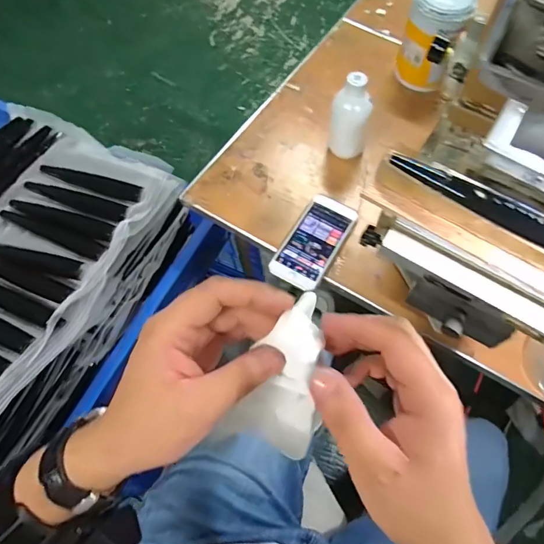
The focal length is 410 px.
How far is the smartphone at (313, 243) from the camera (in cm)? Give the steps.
Opposite edges: (339, 202), (287, 284)
Actual span parallel to the image plane ≈ 14.6 cm
Span in pixels = √((339 - 287)² + (284 - 202)²) = 97 px
Depth = focal length × actual span / span in pixels = 410 × 14.6 / 97 = 61.7 cm
